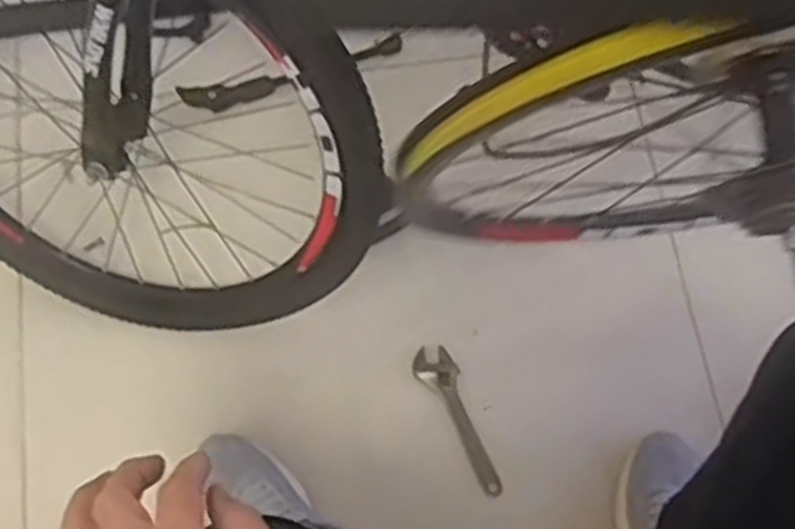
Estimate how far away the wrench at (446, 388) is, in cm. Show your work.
Opposite edges: (418, 349), (502, 492)
True size across the line of sight ≈ 19.6 cm
Apparent size = √((502 − 418)² + (492 − 349)²) = 166 px
Focal length ≈ 970 px
Depth = focal length × true size ÷ apparent size = 970 × 19.6 ÷ 166 = 114.5 cm
